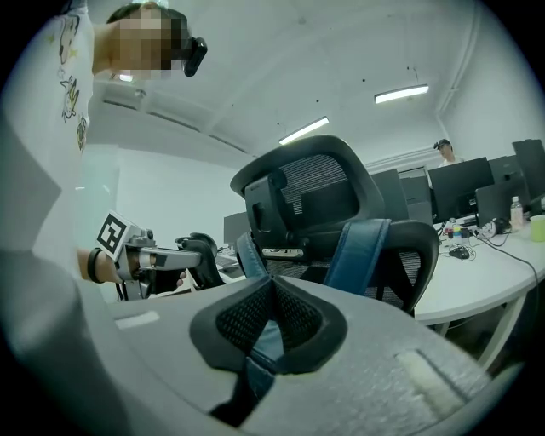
The camera's distance to the point at (304,181) is greater than its distance to the blue strut located at (358,252) by 0.060 meters.
In the real scene, the point at (356,147) and the blue strut located at (358,252) are separated by 3.614 meters, point to point.
Seen from the camera, of the point at (277,192) and the point at (192,202) the further one is the point at (192,202).
The distance between the lens and the point at (283,243) is 0.207 meters.
The distance from the point at (207,111) to the point at (277,192) is 2.972 meters.
Of the point at (207,111) and the point at (356,147), the one farther from the camera is the point at (356,147).
